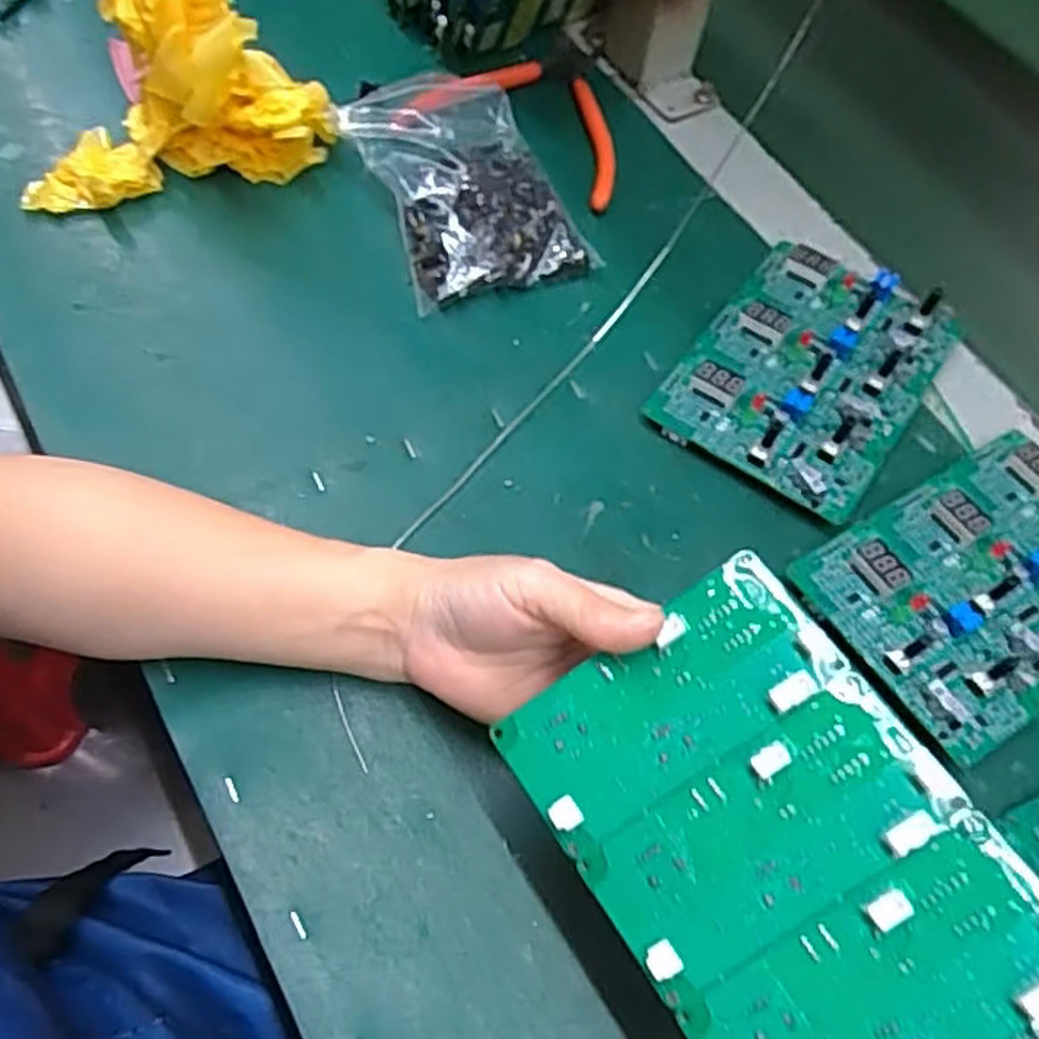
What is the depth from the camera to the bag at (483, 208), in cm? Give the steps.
Opposite edges: (416, 76), (512, 290)
True size across the line of sight ≈ 12.9 cm
Size in the image = √((512 - 416)² + (290 - 76)²) = 235 px
Focal length ≈ 850 px
Depth = focal length · true size / size in the image = 850 · 12.9 / 235 = 46.7 cm
